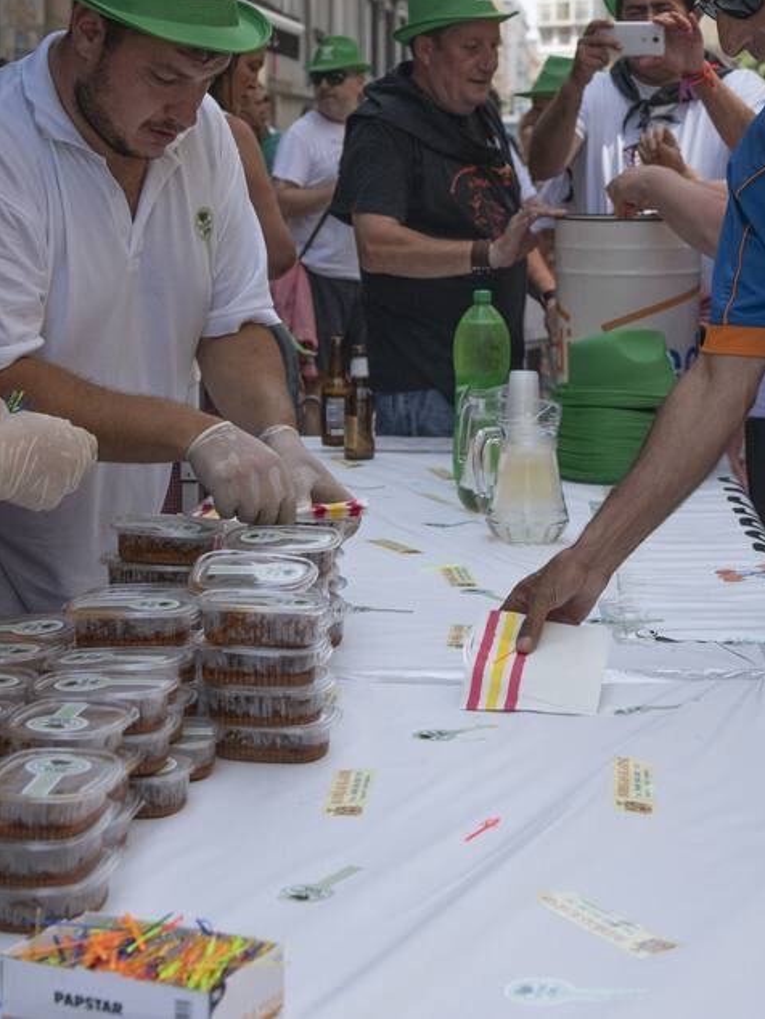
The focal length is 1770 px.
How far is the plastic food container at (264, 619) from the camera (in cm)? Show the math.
Opposite edges: (198, 617), (330, 621)
Actual size: about 15.5 cm
Size in the image = sqrt((330 - 198)^2 + (621 - 617)^2) = 132 px
Distance from the camera = focal length * actual size / size in the image = 1770 * 15.5 / 132 = 207.8 cm
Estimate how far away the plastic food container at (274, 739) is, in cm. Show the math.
Opposite edges: (217, 748), (331, 737)
Actual size: about 13.2 cm
Size in the image = sqrt((331 - 217)^2 + (748 - 737)^2) = 115 px
Distance from the camera = focal length * actual size / size in the image = 1770 * 13.2 / 115 = 203.2 cm
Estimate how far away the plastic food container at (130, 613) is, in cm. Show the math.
Opposite edges: (65, 617), (197, 617)
Actual size: about 15.7 cm
Size in the image = 197 - 65 = 132 px
Distance from the camera = focal length * actual size / size in the image = 1770 * 15.7 / 132 = 210.5 cm
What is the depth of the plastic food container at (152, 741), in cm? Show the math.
Opposite edges: (177, 716), (131, 773)
Actual size: about 7.7 cm
Size in the image = sqrt((177 - 131)^2 + (773 - 716)^2) = 73 px
Distance from the camera = focal length * actual size / size in the image = 1770 * 7.7 / 73 = 186.7 cm
